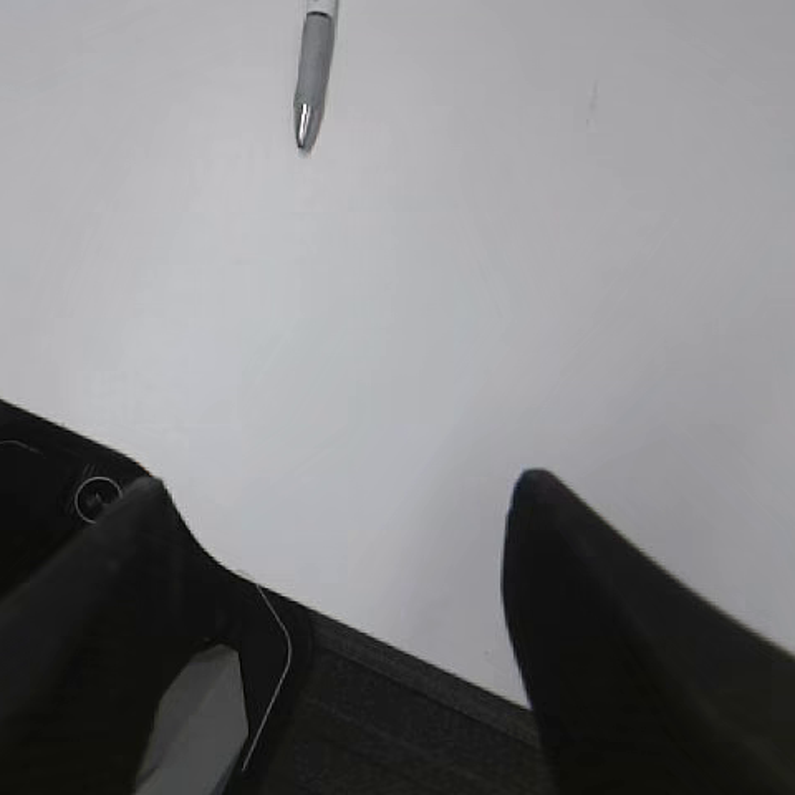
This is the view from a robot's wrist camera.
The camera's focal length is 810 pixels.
What left-right and up-down translation of the end effector aligns it with the pen @ (317, 70), leaving depth alone?
Needs 5mm to the left and 47mm up to point at the pen @ (317, 70).

Robot, how far forward along the gripper's pointing direction is the pen @ (317, 70) from your fingertips?
About 243mm.

